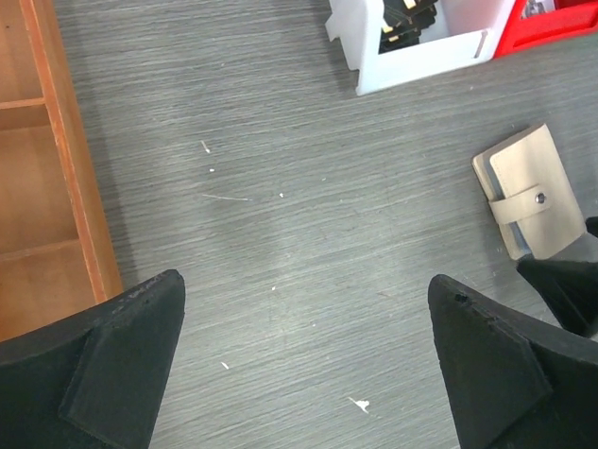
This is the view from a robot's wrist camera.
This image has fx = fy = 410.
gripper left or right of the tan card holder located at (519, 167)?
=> left
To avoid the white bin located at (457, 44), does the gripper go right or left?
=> left
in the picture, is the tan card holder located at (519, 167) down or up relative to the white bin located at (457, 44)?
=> down
